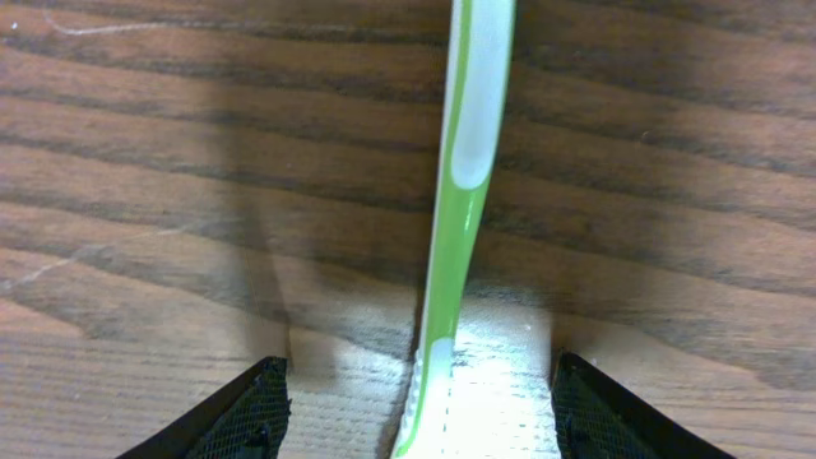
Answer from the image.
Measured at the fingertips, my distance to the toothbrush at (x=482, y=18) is 7.5 cm.
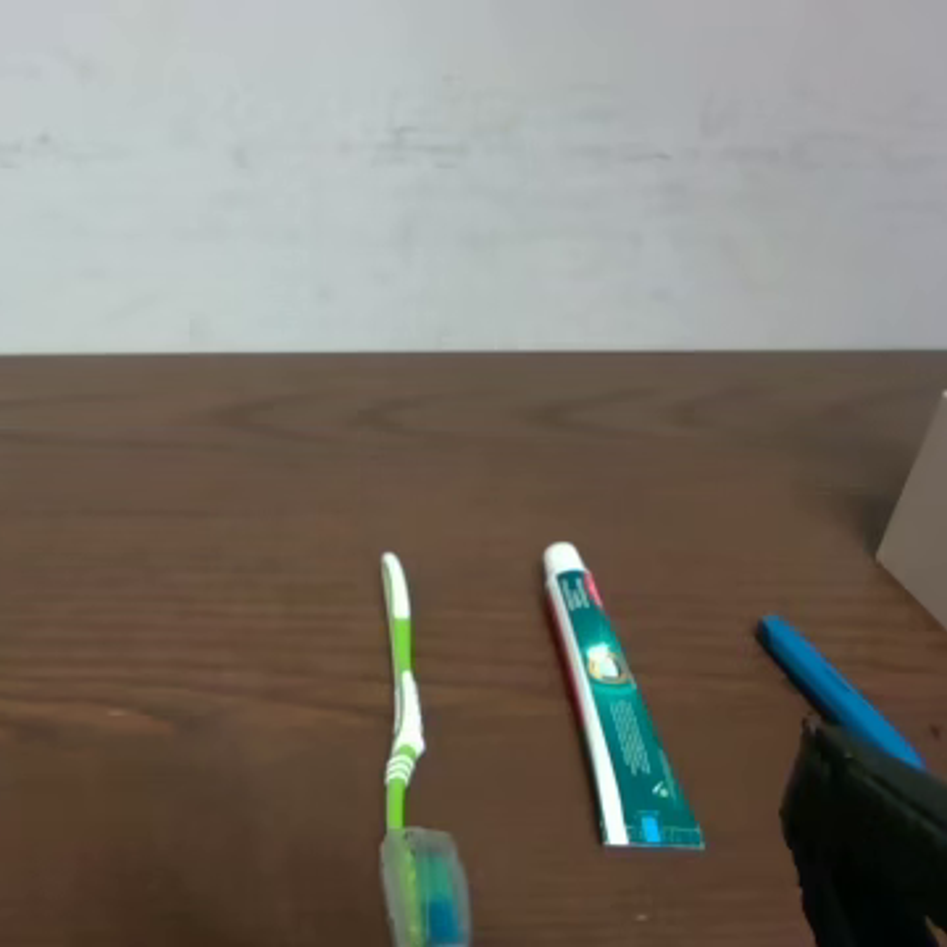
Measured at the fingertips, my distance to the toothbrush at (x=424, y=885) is 18.0 cm.
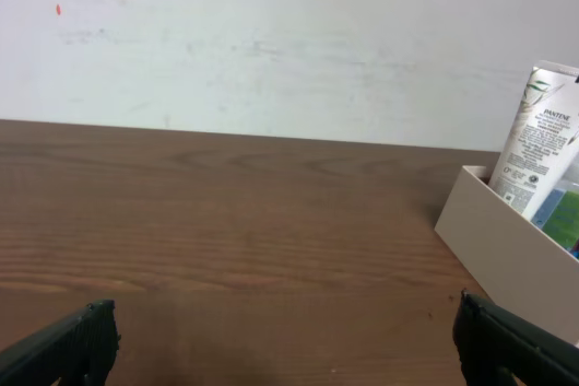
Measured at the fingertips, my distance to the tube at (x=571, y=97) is 36.3 cm.
